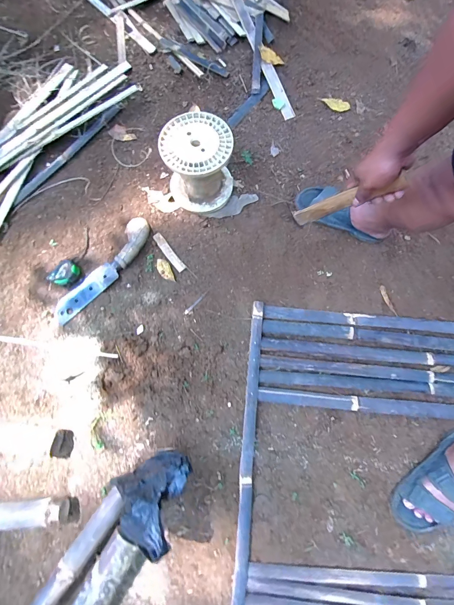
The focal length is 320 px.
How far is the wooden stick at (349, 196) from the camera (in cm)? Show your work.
Opposite edges: (293, 219), (405, 178)
Physical size ≈ 23.5 cm
Size in the image = √((405 − 293)² + (219 − 178)²) = 119 px
Depth = focal length × physical size ÷ size in the image = 320 × 23.5 ÷ 119 = 63.2 cm
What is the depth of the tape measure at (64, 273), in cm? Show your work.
Opposite edges: (73, 260), (51, 283)
Physical size ≈ 9.2 cm
Size in the image = √((73 − 51)² + (283 − 260)²) = 32 px
Depth = focal length × physical size ÷ size in the image = 320 × 9.2 ÷ 32 = 92.0 cm
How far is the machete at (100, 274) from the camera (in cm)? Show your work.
Opposite edges: (148, 222), (58, 324)
Physical size ≈ 39.3 cm
Size in the image = √((148 − 58)² + (324 − 222)²) = 136 px
Depth = focal length × physical size ÷ size in the image = 320 × 39.3 ÷ 136 = 92.5 cm
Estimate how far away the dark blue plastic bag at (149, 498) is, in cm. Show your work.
Opposite edges: (180, 452), (150, 561)
Physical size ≈ 24.8 cm
Size in the image = √((180 − 150)² + (561 − 452)²) = 113 px
Depth = focal length × physical size ÷ size in the image = 320 × 24.8 ÷ 113 = 70.2 cm
